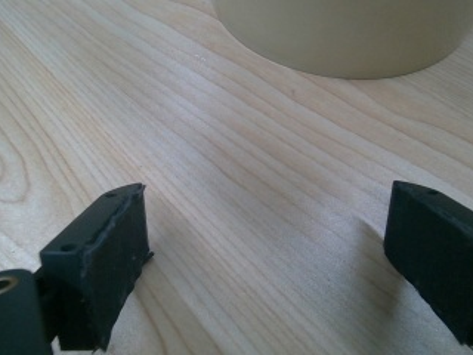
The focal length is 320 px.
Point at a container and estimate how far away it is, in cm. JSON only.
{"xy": [348, 34], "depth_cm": 12.1}
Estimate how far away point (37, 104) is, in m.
0.133
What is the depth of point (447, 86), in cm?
13.7
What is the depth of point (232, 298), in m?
0.095
